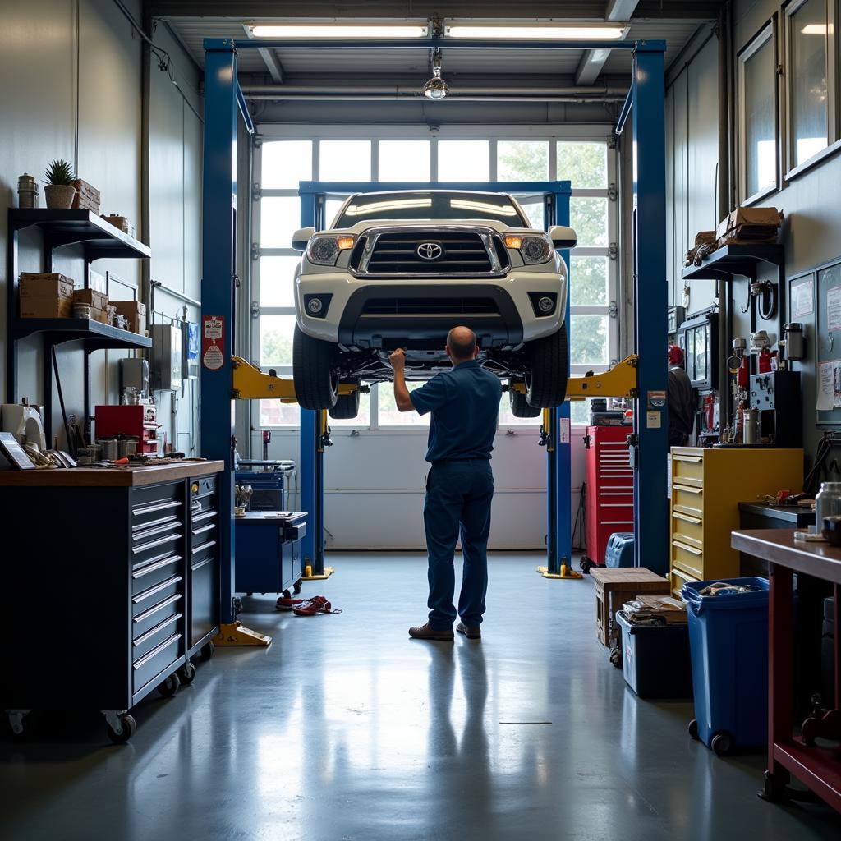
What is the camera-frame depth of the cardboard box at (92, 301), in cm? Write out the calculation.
Edge pixels: (73, 294), (108, 302)
True size parallel to the image plane ≈ 20.0 cm
Size in pixels = sqrt((108 - 73)^2 + (302 - 294)^2) = 36 px
Focal length ≈ 860 px
Depth = focal length * true size / size in pixels = 860 * 20.0 / 36 = 477.8 cm
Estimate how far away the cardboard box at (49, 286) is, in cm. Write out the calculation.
Edge pixels: (18, 284), (73, 285)
True size parallel to the image plane ≈ 29.7 cm
Size in pixels = sqrt((73 - 18)^2 + (285 - 284)^2) = 55 px
Depth = focal length * true size / size in pixels = 860 * 29.7 / 55 = 464.4 cm
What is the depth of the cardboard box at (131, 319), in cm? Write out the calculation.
Edge pixels: (115, 313), (146, 313)
True size parallel to the image plane ≈ 19.9 cm
Size in pixels = 146 - 115 = 31 px
Depth = focal length * true size / size in pixels = 860 * 19.9 / 31 = 552.1 cm
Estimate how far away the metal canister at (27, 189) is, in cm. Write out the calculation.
Edge pixels: (27, 173), (28, 208)
True size parallel to the image plane ≈ 18.8 cm
Size in pixels = sqrt((28 - 27)^2 + (208 - 173)^2) = 35 px
Depth = focal length * true size / size in pixels = 860 * 18.8 / 35 = 461.9 cm
